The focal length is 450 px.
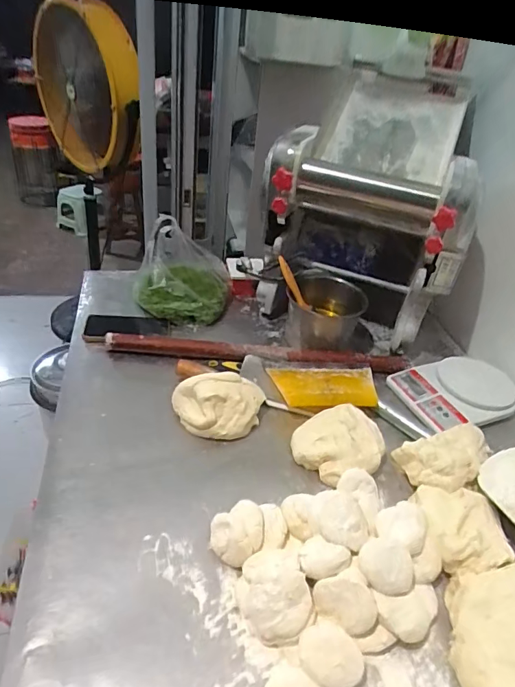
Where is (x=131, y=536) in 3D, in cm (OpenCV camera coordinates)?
(-15.5, 23.7, 55.0)

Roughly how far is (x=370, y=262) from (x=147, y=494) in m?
0.638

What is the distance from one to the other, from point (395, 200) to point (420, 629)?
626mm

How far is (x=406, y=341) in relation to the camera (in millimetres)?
877

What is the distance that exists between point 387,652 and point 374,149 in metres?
0.810

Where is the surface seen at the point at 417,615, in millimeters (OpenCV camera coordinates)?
(174, 296, 487)

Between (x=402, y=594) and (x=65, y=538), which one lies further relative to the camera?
(x=65, y=538)

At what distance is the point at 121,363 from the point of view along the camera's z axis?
82.0 centimetres

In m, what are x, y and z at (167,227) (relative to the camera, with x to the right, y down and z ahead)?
(-0.187, -0.243, 0.933)

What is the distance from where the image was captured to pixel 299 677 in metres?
0.434

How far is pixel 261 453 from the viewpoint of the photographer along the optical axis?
26.61 inches

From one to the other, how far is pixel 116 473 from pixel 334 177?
23.11 inches

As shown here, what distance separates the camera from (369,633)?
0.474 metres

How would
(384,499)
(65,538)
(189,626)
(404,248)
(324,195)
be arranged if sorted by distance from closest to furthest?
(189,626), (65,538), (384,499), (324,195), (404,248)

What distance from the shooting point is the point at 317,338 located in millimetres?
875

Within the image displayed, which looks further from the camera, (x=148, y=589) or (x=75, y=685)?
(x=148, y=589)

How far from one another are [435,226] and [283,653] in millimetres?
624

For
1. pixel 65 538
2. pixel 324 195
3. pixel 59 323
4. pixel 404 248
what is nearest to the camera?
pixel 65 538

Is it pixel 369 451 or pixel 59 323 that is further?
pixel 59 323

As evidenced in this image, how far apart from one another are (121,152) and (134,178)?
32.9 centimetres

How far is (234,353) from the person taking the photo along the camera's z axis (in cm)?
81.9

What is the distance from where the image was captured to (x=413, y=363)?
87.2 centimetres

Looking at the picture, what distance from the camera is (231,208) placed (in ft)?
6.236
